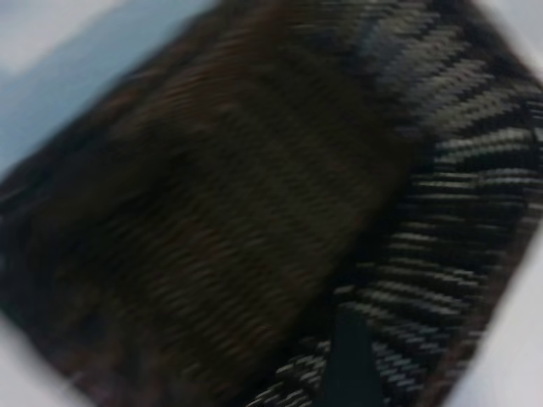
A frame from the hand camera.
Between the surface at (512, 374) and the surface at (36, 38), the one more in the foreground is the surface at (36, 38).
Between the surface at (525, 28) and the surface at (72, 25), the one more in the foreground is the surface at (72, 25).
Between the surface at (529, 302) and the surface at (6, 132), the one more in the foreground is the surface at (6, 132).
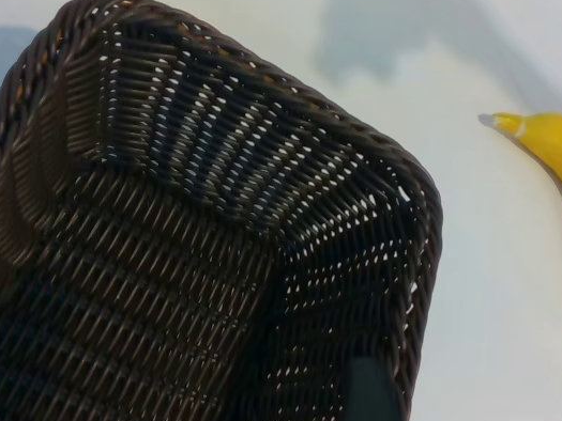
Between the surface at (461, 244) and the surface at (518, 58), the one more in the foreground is the surface at (461, 244).
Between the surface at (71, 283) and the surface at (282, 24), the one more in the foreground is the surface at (71, 283).
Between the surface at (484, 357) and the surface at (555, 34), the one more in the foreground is the surface at (484, 357).
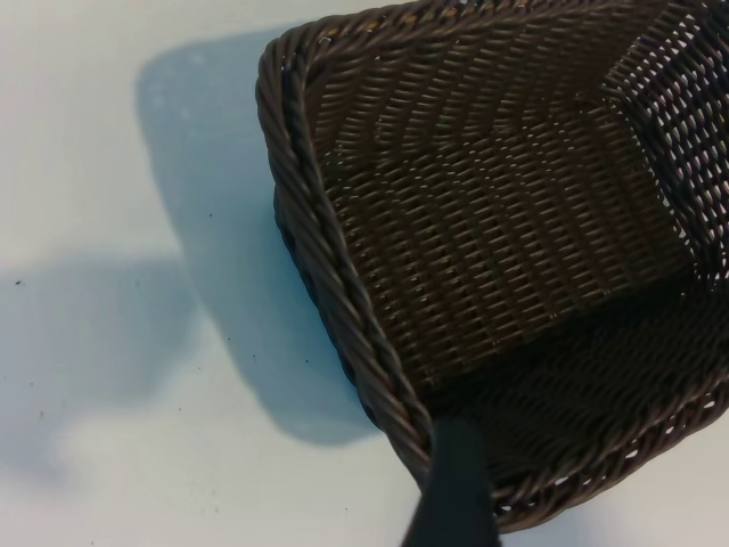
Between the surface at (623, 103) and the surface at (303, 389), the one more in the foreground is the surface at (303, 389).
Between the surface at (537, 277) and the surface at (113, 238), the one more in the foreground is the surface at (113, 238).
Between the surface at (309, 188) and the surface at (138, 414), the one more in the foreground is the surface at (309, 188).
